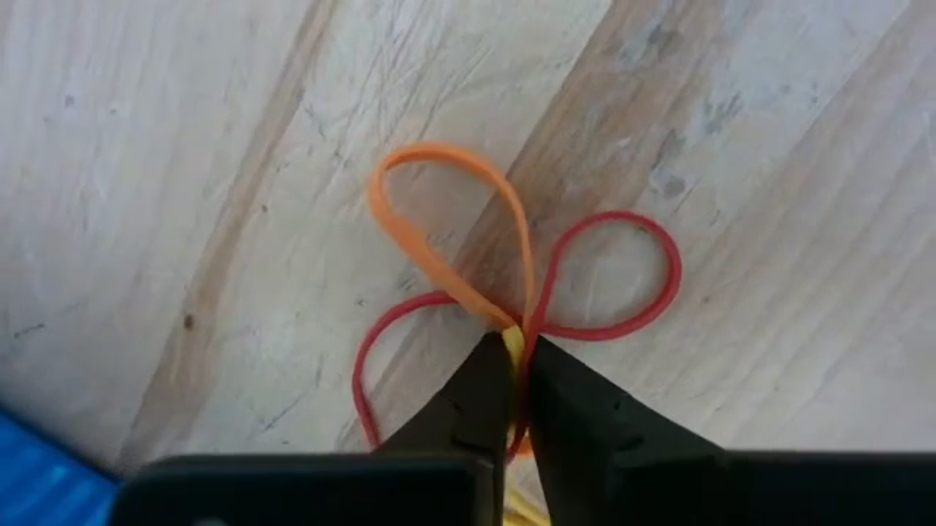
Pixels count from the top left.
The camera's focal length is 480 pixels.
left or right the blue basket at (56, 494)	left
